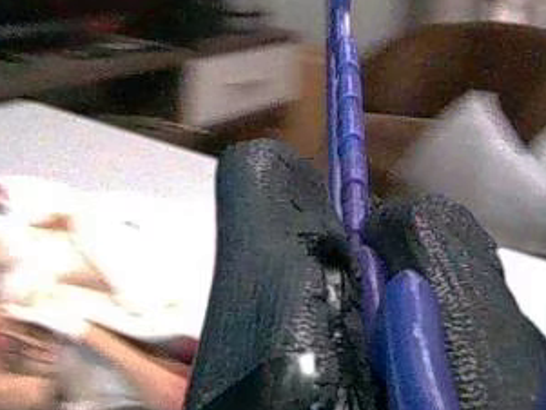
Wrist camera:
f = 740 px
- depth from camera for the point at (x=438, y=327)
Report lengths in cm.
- 6.4 cm
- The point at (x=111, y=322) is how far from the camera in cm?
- 41.7 cm
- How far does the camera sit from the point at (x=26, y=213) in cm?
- 46.4 cm
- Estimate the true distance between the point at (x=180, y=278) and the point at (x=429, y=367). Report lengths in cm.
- 40.8 cm
